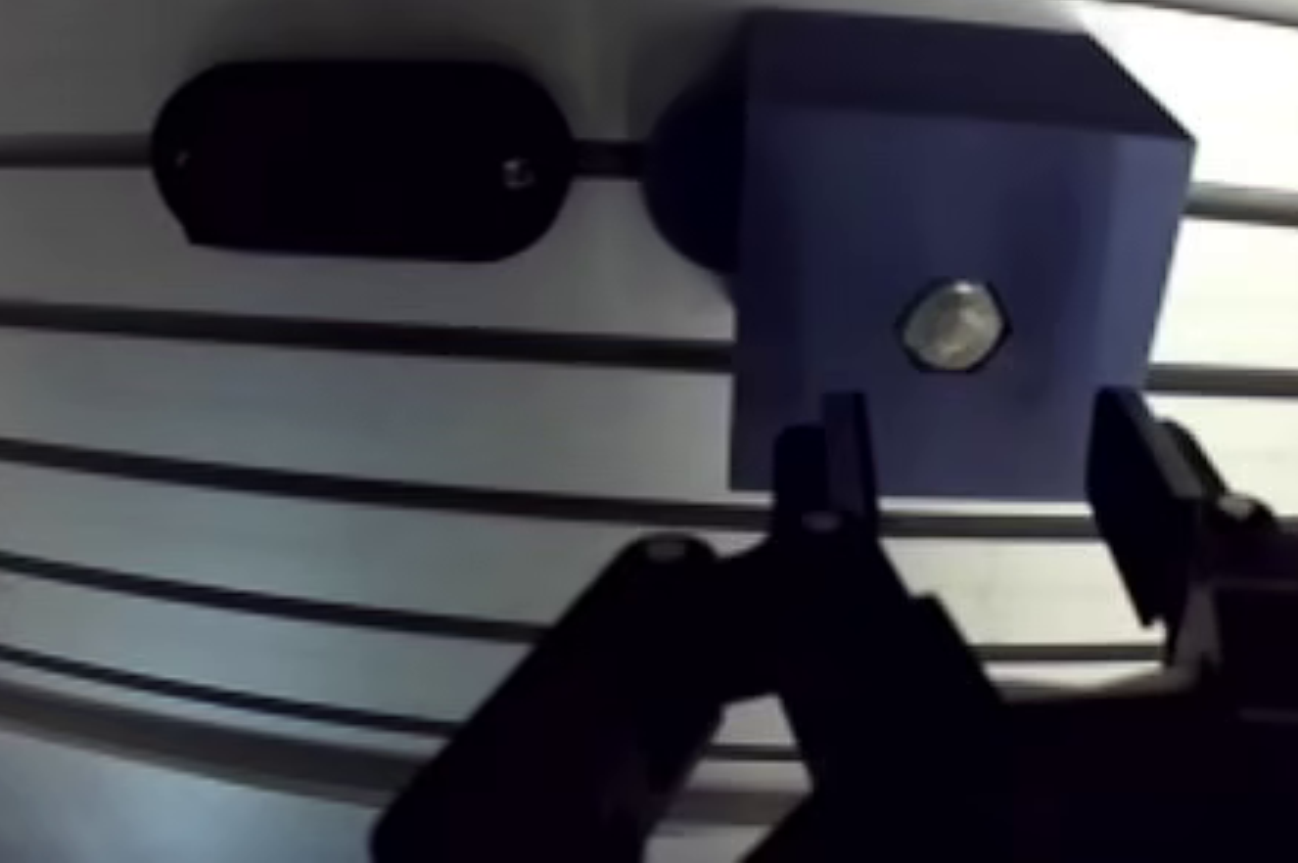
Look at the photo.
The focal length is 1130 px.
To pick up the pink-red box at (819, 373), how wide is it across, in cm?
I can't see the pink-red box here.
Find a blue block and give the pixel.
(870, 139)
